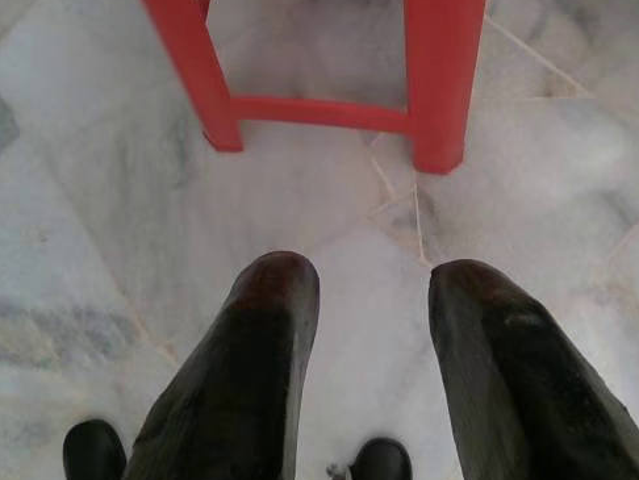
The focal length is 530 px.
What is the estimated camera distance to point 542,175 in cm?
66.5

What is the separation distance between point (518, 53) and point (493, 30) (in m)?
0.046

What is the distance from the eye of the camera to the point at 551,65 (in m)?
0.690

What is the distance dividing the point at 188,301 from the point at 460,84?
420 millimetres

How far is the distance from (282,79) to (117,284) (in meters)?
0.345

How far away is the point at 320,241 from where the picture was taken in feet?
2.233

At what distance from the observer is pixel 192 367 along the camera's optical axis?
0.228ft

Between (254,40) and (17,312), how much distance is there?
47.6 cm

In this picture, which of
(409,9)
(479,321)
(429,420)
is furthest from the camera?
(429,420)

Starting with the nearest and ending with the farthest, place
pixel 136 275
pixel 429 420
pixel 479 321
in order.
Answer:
pixel 479 321 → pixel 429 420 → pixel 136 275

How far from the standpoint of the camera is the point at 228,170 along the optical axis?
2.339ft

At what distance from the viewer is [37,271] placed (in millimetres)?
719

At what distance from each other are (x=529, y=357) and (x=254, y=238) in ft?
2.091

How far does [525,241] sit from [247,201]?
1.173 ft

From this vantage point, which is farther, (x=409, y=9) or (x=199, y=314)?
(x=199, y=314)

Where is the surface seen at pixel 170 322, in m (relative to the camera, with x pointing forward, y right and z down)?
(0.684, -0.187, 0.105)

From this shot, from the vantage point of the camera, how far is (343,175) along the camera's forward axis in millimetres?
692

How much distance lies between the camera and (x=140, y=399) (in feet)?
2.199

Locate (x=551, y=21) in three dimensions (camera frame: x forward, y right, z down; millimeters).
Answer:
(701, 314, -296)

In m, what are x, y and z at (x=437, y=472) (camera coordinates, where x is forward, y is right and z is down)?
(0.616, 0.138, 0.274)

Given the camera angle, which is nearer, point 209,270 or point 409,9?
point 409,9

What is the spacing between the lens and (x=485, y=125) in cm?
68.4

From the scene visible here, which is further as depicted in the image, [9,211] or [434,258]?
[9,211]
